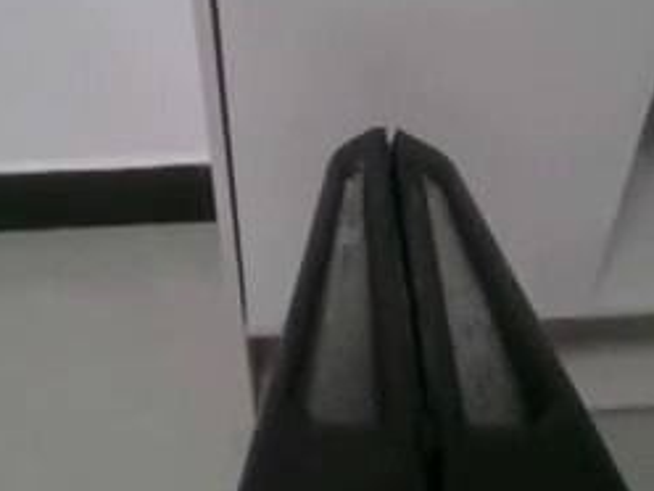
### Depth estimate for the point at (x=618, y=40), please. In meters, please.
0.403

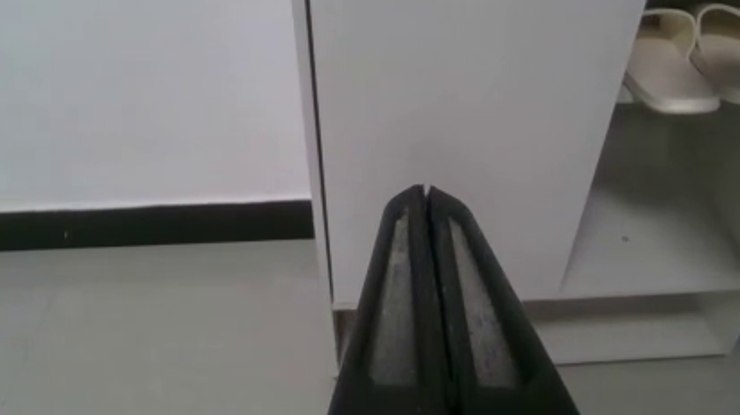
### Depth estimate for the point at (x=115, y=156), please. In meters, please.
0.713

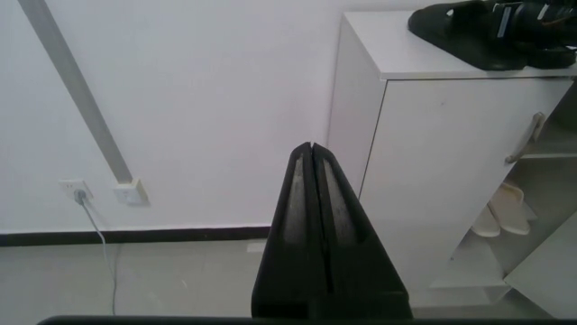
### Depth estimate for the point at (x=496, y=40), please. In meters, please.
0.343

